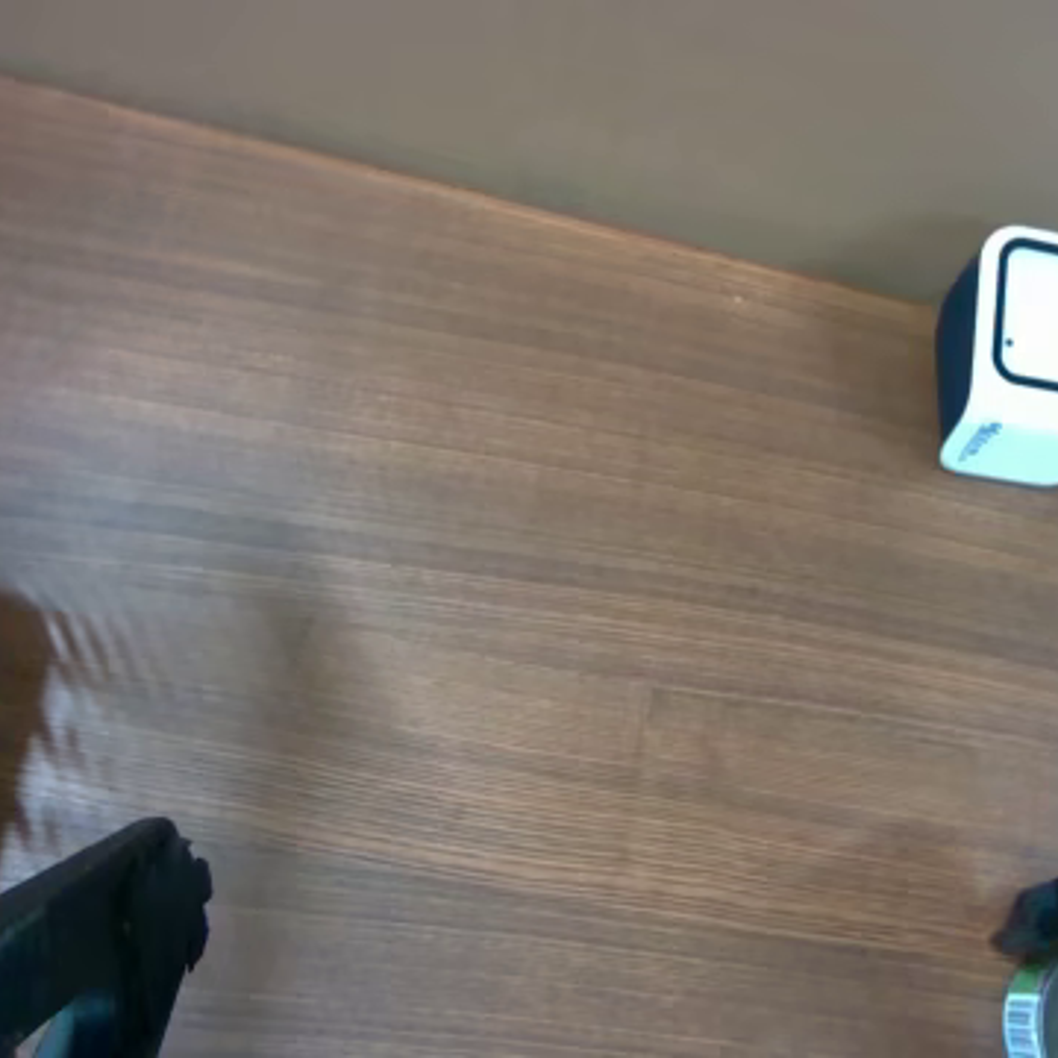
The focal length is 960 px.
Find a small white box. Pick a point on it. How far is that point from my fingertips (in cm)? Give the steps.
Where the fingertips would meet: at (666, 867), depth ~ 9.5 cm
Small white box: at (1030, 336), depth ~ 51.5 cm
Ahead = object depth - fingertip depth = 51.5 - 9.5 = 42.0 cm
Right of the fingertips ~ 19.3 cm
Down from the fingertips ~ -13.9 cm
Distance = sqrt(ahead**2 + right**2 + down**2) = sqrt(42.0**2 + 19.3**2 + (-13.9)**2) = 48.3 cm
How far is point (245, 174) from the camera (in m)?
0.543
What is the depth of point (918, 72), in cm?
48.3
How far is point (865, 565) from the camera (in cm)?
51.7
